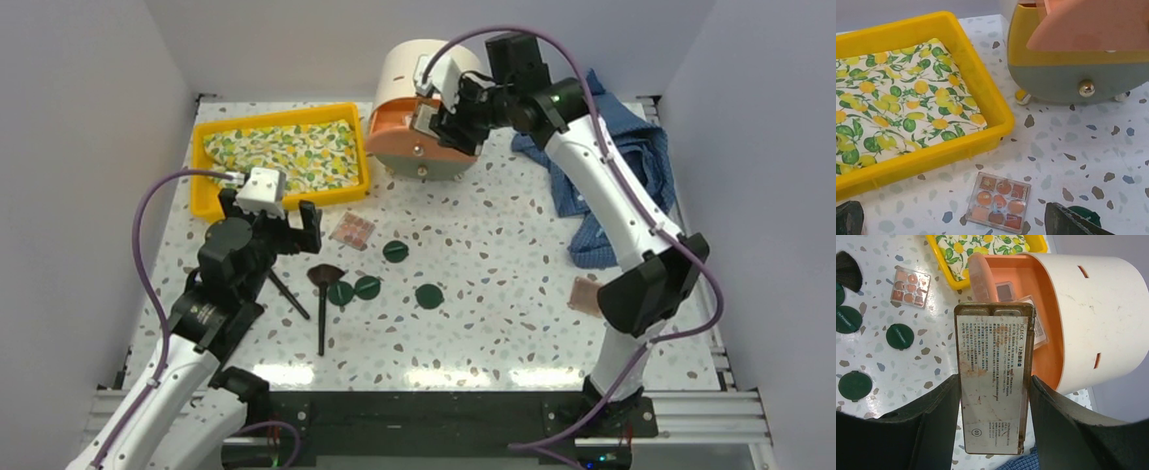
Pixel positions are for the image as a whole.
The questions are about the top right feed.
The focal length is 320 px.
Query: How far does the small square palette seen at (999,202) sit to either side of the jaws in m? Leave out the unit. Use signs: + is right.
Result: 0.045
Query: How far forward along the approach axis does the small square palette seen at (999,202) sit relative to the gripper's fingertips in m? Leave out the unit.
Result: 0.139
